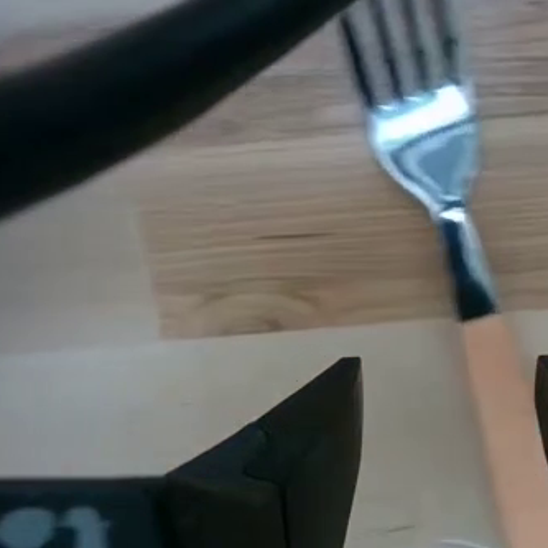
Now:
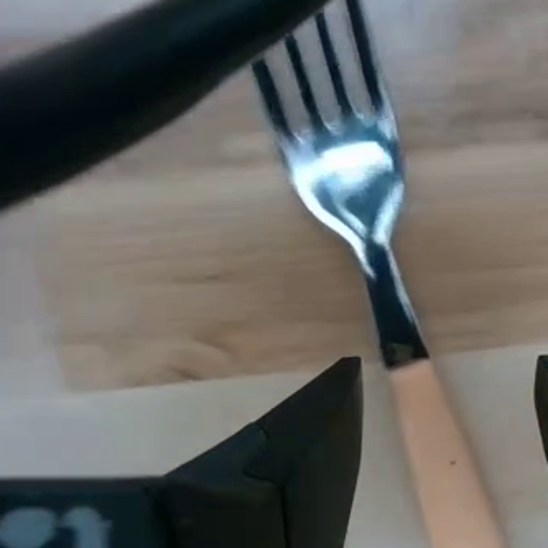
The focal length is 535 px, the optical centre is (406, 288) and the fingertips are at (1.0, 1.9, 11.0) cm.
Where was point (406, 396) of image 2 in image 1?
[477, 350]
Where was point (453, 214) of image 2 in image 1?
[525, 179]
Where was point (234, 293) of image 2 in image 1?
[318, 251]
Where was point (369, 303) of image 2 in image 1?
[443, 262]
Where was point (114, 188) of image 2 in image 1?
[211, 150]
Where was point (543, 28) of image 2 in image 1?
out of view
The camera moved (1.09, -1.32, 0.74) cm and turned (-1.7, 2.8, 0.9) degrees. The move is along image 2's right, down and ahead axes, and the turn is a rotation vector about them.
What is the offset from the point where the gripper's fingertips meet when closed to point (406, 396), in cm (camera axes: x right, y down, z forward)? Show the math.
Match in image 1: (477, 350)
Lens distortion: small
With the camera's turn undone = (477, 350) rotated by (1.7, -2.8, -0.9) degrees = (451, 333)
Disparity in y = 333 - 396 = -63 px
Pixels from centre = 333 - 288 = 45 px
Depth = (focal length * move down - pixels from centre * move ahead) / disparity = (535 * (-1.32) - 45 * 0.74) / (-63) = (-706.2 - 33.3) / (-63) = -739.5 / (-63) = 11.7 cm
Right of the camera = (x - centre x) * depth / focal length = (406 - 406) * 11.7 / 535 = 0.0 cm
Down from the camera = (y - centre y) * depth / focal length = (396 - 288) * 11.7 / 535 = 2.4 cm
Offset = (right, down, depth) - fingertips = (0.0, 2.4, 11.7) - (1.0, 1.9, 11.0) = (-1.0, 0.5, 0.7) cm
Is that point where the fingertips would close? maybe
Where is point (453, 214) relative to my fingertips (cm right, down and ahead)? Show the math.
Match in image 1: (525, 179)
Lens distortion: small
With the camera's turn undone = (525, 179) rotated by (1.7, -2.8, -0.9) degrees = (497, 162)
Disparity in y = 162 - 214 = -52 px
Pixels from centre = 162 - 288 = -126 px
Depth = (focal length * move down - pixels from centre * move ahead) / disparity = (535 * (-1.32) - (-126) * 0.74) / (-52) = (-706.2 - (-93.24)) / (-52) = -612.96 / (-52) = 11.8 cm
Right of the camera = (x - centre x) * depth / focal length = (453 - 406) * 11.8 / 535 = 1.0 cm
Down from the camera = (y - centre y) * depth / focal length = (214 - 288) * 11.8 / 535 = -1.6 cm
Offset = (right, down, depth) - fingertips = (1.0, -1.6, 11.8) - (1.0, 1.9, 11.0) = (0.0, -3.5, 0.8) cm
Is that point where the fingertips would close? no
